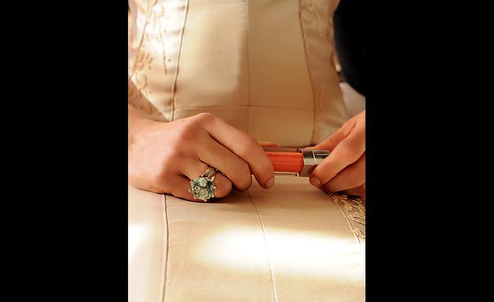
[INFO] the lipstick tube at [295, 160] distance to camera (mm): 553
